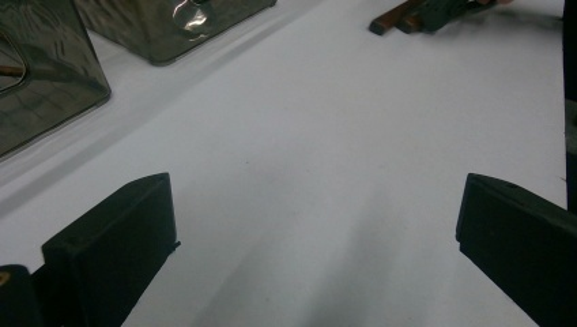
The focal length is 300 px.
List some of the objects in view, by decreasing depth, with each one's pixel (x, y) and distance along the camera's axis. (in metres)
transparent plastic container: [159, 32], 0.192 m
transparent plastic container: [51, 71], 0.146 m

